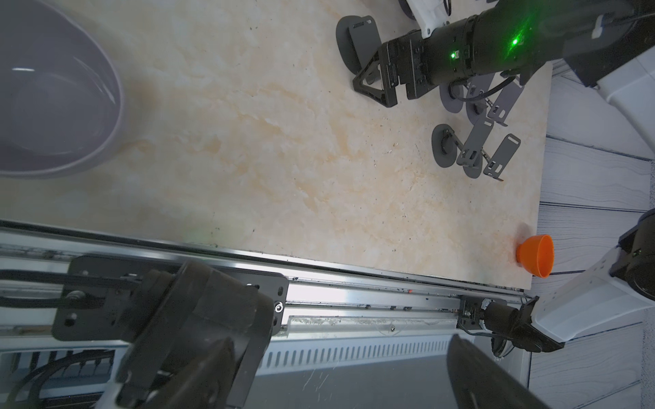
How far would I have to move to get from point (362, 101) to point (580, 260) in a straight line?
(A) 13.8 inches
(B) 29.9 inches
B
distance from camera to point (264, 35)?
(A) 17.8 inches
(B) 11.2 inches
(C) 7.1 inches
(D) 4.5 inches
B
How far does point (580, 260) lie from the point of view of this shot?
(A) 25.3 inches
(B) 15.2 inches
A
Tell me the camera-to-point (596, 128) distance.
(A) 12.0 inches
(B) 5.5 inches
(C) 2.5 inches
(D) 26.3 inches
D
